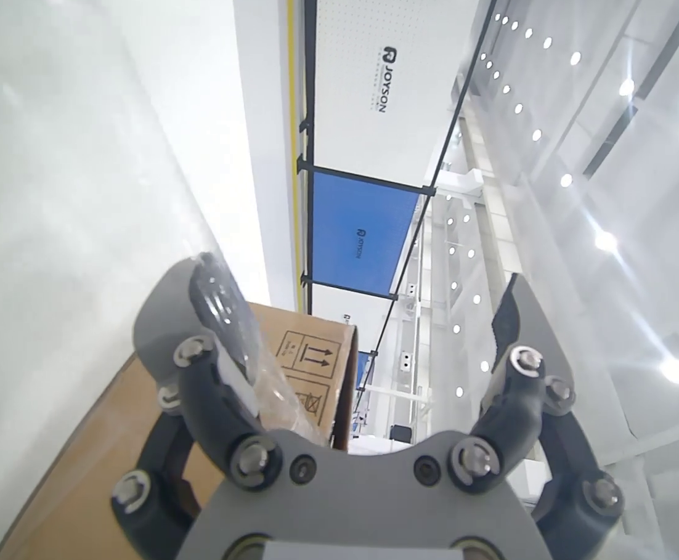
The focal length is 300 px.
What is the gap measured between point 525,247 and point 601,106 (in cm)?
277.1

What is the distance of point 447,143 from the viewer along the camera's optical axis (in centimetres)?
204.8

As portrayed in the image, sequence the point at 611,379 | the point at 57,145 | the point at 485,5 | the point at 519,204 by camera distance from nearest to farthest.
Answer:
1. the point at 57,145
2. the point at 485,5
3. the point at 611,379
4. the point at 519,204

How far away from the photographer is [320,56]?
1.833 m

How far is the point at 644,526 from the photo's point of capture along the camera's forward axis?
3.314 meters

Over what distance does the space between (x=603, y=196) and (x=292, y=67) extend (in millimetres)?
5301

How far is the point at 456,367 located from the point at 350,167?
5816 mm

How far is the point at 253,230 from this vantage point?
393mm

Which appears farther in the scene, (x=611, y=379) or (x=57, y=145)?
(x=611, y=379)

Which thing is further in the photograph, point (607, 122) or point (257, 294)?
point (607, 122)

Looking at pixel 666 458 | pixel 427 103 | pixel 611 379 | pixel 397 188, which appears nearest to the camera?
pixel 427 103

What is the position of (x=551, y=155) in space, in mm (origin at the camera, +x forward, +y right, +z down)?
(5335, 4238, -2496)

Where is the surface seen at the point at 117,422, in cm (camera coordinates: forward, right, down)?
(20.5, -14.8, 9.5)

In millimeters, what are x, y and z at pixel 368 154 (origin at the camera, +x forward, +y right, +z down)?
(2239, 229, -987)

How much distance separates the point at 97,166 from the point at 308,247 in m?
2.951

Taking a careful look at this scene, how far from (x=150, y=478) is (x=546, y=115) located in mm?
7655

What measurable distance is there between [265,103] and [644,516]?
6.435m

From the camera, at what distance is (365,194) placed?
2501mm

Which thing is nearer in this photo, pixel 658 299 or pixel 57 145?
pixel 57 145

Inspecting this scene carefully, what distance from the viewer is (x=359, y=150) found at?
2237 millimetres

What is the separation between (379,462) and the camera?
6.2 cm

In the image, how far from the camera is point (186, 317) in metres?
0.087

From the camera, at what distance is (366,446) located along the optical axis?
588.6 centimetres
